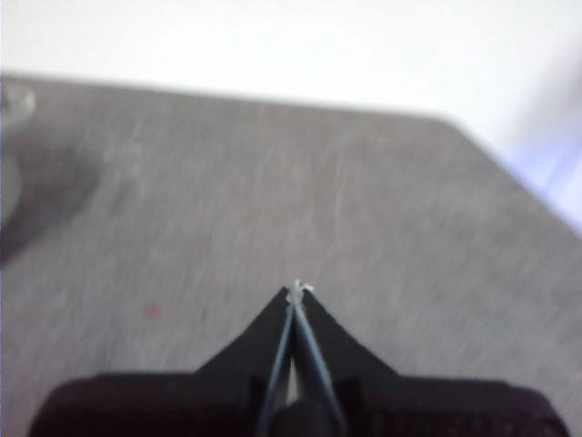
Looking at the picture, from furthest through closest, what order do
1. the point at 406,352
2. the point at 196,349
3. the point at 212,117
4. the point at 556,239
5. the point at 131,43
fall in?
1. the point at 131,43
2. the point at 212,117
3. the point at 556,239
4. the point at 406,352
5. the point at 196,349

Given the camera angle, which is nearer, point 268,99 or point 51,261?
point 51,261

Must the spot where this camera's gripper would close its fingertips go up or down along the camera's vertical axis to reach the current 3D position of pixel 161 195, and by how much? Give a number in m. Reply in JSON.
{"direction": "up", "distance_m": 0.049}

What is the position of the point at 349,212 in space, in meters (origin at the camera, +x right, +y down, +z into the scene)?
(0.057, -0.005, 0.455)

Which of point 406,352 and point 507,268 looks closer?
point 406,352

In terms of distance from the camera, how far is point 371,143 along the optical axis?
0.63m

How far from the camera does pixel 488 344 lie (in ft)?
1.05

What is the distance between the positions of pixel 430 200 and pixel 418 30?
1.155ft

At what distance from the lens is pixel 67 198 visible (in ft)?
1.32

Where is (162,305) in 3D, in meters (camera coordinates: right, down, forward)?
(-0.102, 0.066, 0.307)

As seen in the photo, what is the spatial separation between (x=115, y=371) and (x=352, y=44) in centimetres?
62.3

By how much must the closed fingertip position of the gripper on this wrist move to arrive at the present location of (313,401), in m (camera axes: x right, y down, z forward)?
(0.003, 0.015, -0.043)

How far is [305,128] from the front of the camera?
0.65m

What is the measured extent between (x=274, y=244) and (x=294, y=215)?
5.7cm

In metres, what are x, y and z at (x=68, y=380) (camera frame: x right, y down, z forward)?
(-0.139, 0.098, 0.248)

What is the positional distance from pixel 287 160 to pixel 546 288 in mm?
323

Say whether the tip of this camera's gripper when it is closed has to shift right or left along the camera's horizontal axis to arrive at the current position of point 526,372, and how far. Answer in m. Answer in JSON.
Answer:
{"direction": "right", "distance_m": 0.168}

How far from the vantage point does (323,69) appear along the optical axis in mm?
718

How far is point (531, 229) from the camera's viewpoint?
18.85 inches

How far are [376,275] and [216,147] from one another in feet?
0.94

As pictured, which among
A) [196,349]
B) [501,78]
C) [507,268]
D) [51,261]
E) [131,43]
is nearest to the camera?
[196,349]

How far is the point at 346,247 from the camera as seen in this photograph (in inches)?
15.78

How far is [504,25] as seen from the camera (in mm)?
700

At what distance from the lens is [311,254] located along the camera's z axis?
38.4 cm

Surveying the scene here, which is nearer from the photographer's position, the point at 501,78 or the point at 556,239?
the point at 556,239

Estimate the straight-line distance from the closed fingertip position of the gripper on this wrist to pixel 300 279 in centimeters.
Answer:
22.1

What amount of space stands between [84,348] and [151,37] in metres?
0.56
